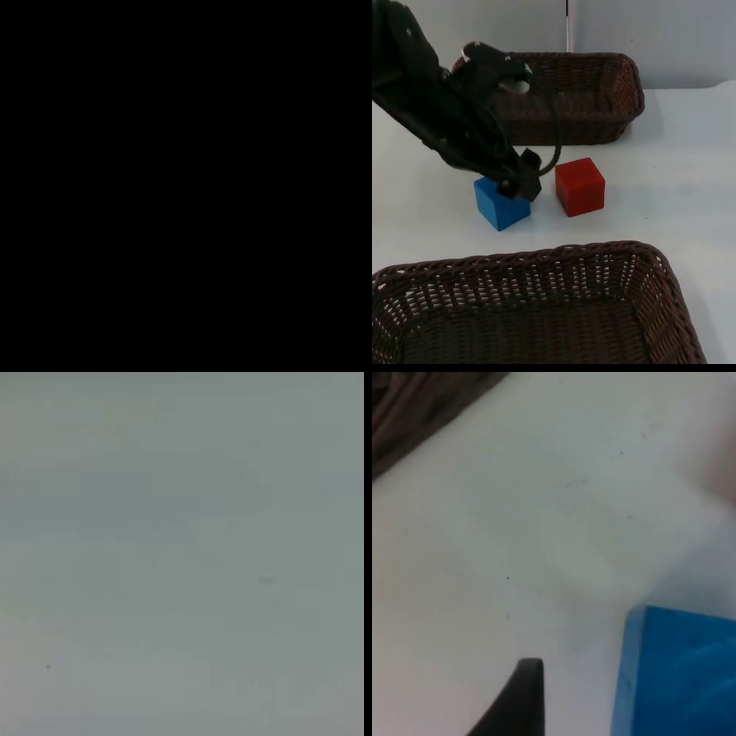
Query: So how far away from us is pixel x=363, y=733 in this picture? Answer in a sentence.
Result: Its depth is about 43 centimeters.
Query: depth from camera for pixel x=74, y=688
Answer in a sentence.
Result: The depth is 46 centimeters.
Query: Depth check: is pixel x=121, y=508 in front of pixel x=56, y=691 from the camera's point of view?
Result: nope
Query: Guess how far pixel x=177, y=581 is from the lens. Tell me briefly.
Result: Roughly 50 centimeters from the viewpoint.
